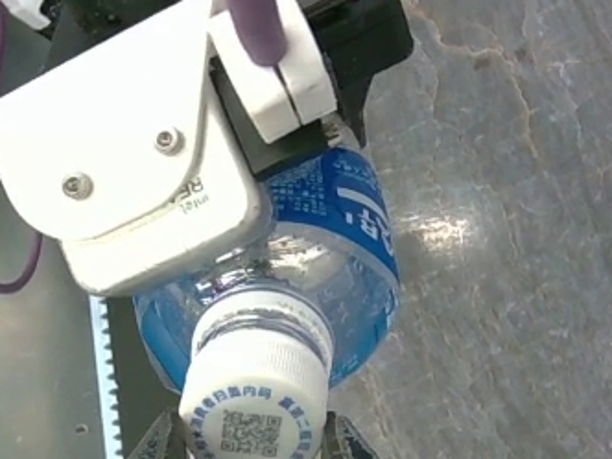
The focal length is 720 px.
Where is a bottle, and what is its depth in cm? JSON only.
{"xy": [273, 325], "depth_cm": 14.5}
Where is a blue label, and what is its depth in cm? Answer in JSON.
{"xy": [330, 192], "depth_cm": 17.4}
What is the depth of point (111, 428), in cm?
51.7
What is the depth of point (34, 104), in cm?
13.9
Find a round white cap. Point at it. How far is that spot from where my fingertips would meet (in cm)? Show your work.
Where the fingertips would meet: pixel (258, 432), depth ≈ 14.9 cm
Round white cap: pixel (257, 384), depth ≈ 13.5 cm
Forward = object depth - fingertip depth = 13.5 - 14.9 = -1.4 cm
Right of the fingertips ≈ 0.0 cm
Down from the fingertips ≈ -1.1 cm
Total distance = √(forward² + right² + down²) = √((-1.4)² + 0.0² + (-1.1)²) = 1.8 cm
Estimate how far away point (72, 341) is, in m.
0.53
